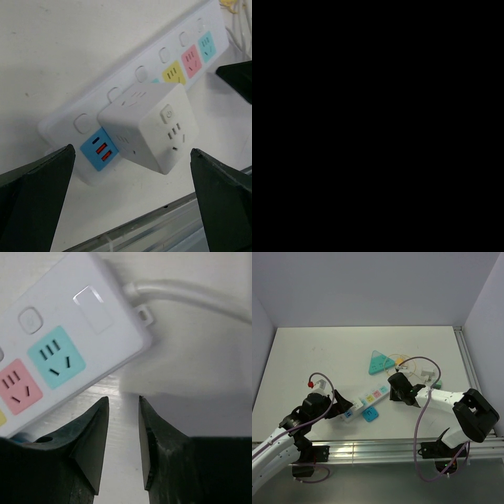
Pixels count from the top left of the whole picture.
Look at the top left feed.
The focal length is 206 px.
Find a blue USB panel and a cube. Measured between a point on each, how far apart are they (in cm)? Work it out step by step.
Blue USB panel: at (100, 149), depth ≈ 20.2 cm
Cube: at (153, 128), depth ≈ 15.9 cm
Gap in the image plane ≈ 5.4 cm
Depth gap = 20.2 - 15.9 = 4.3 cm
Distance = √(gap in the image plane² + depth gap²) = √(5.4² + 4.3²) = 6.9 cm
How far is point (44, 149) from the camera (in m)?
0.194
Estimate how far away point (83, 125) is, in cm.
18.5
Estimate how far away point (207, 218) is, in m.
0.112
